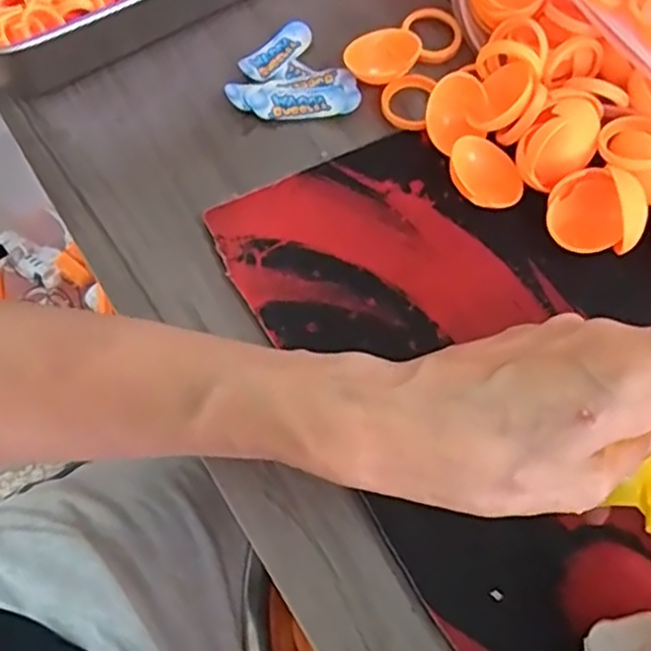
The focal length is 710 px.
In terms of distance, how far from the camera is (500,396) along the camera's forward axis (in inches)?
9.00

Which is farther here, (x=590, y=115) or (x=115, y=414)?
(x=590, y=115)

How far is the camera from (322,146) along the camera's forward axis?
383mm

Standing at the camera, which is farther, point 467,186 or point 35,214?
point 35,214

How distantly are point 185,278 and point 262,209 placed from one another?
0.054m

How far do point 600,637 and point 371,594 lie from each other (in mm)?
93

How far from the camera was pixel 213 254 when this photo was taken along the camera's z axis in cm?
35.7

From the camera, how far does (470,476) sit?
0.225 metres

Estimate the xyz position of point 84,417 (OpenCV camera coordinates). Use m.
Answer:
(-0.084, 0.032, 0.251)

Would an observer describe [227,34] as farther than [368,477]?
Yes

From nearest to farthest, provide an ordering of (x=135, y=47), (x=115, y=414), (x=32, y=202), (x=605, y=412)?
(x=605, y=412), (x=115, y=414), (x=135, y=47), (x=32, y=202)

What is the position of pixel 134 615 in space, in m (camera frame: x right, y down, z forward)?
(-0.106, 0.162, 0.398)

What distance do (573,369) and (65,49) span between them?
0.311m

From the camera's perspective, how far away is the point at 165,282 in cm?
35.1

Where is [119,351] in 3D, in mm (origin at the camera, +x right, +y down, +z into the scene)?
(-73, 9, 254)

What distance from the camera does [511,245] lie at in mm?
367

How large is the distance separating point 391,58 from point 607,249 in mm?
157

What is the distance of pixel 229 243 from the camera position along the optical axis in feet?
1.177

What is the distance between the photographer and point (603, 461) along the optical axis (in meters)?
0.231

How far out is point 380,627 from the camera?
11.84 inches

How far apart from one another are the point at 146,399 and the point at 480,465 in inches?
4.49

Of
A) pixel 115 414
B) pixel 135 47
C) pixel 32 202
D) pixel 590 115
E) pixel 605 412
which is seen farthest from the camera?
pixel 32 202

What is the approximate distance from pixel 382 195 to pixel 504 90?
3.54 inches
